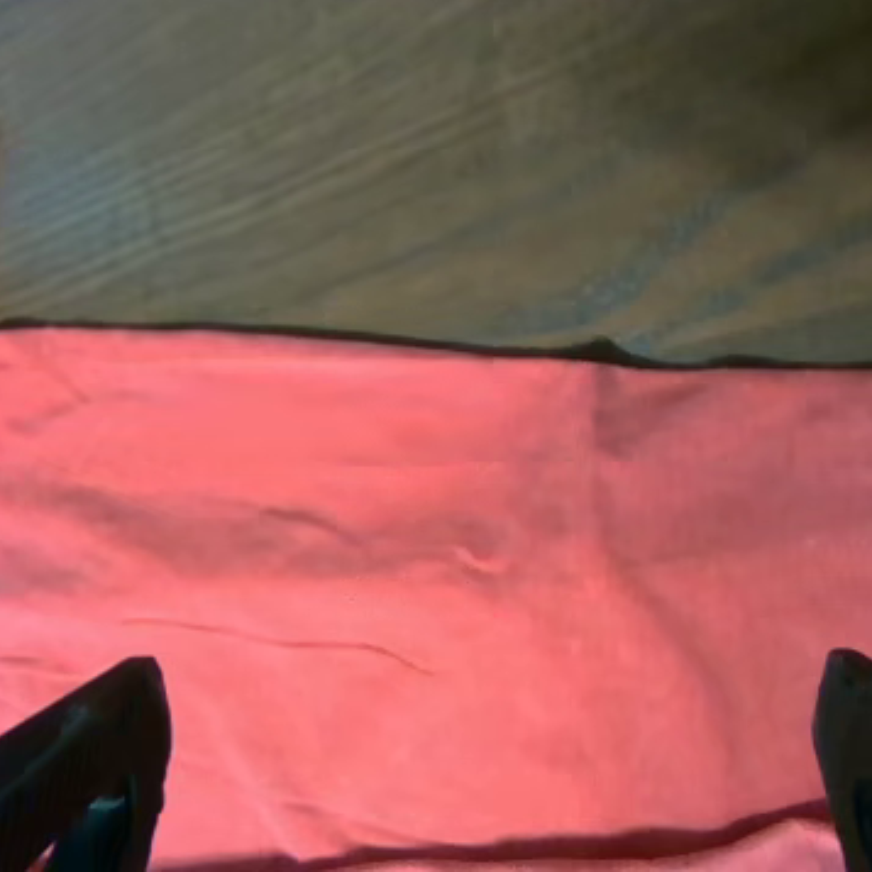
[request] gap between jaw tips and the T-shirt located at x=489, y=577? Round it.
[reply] Estimated at 0.15 meters.
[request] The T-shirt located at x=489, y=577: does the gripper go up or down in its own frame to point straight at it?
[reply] It's down.
